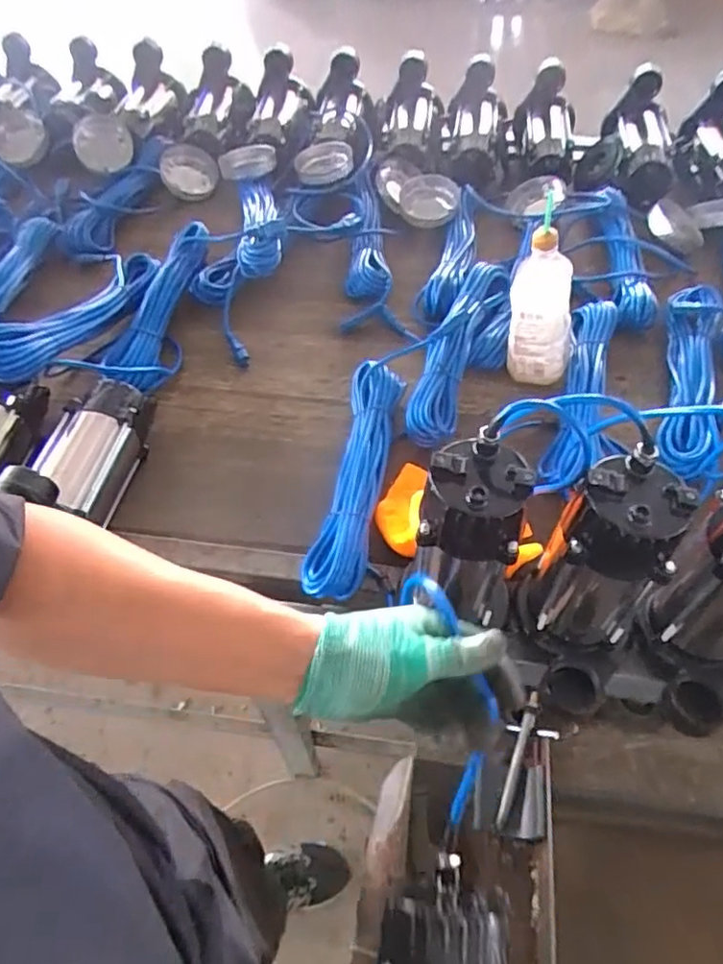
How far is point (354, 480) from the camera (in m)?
0.742
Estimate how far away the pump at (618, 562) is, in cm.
56.9
